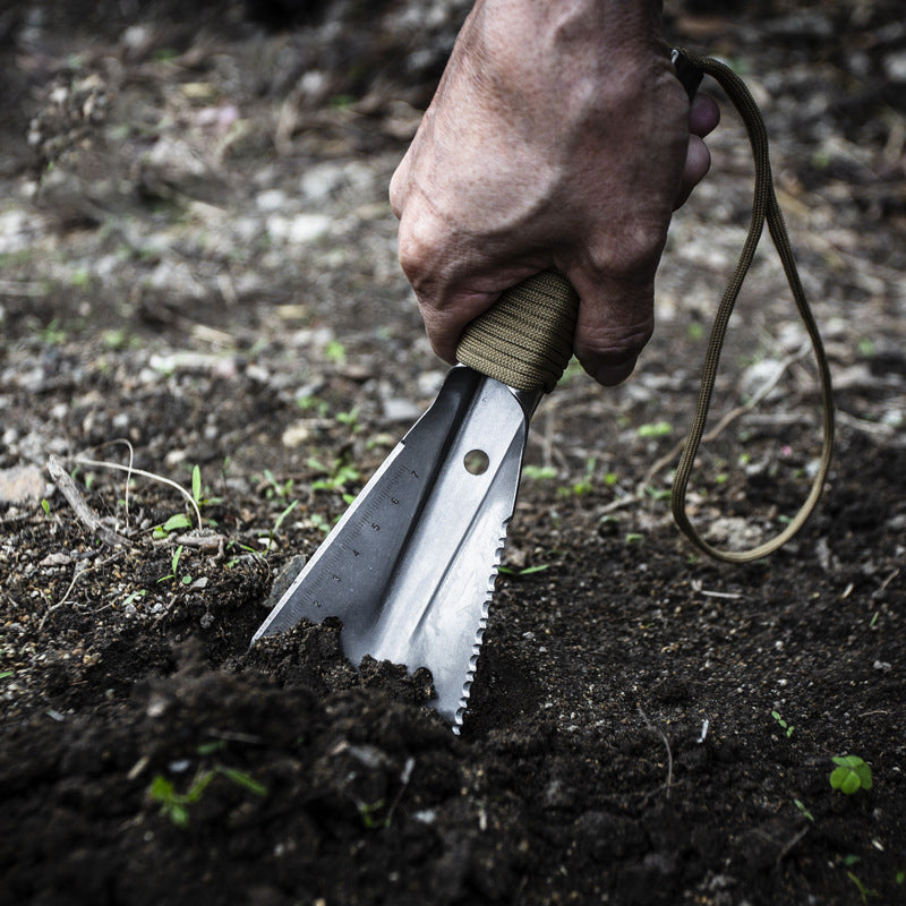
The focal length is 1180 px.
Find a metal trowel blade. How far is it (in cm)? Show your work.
Position in the image: (425, 539)
Edges: (357, 661), (496, 383)
Apparent span = √((496 − 357)² + (661 − 383)²) = 311 px
Physical span ≈ 10.3 cm
Depth = focal length × physical span / apparent span = 1180 × 10.3 / 311 = 39.1 cm
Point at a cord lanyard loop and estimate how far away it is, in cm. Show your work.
Position in the image: (725, 308)
Edges: (743, 82), (748, 562)
Apparent span = √((748 − 743)² + (562 − 82)²) = 480 px
Physical span ≈ 16.4 cm
Depth = focal length × physical span / apparent span = 1180 × 16.4 / 480 = 40.3 cm
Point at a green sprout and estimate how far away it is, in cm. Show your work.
Position in the image: (196, 792)
Edges: (152, 801), (254, 778)
Apparent span = √((254 − 152)² + (801 − 778)²) = 105 px
Physical span ≈ 2.7 cm
Depth = focal length × physical span / apparent span = 1180 × 2.7 / 105 = 30.3 cm
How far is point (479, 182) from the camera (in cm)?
35.2
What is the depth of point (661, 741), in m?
0.37
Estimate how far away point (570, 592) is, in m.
0.45
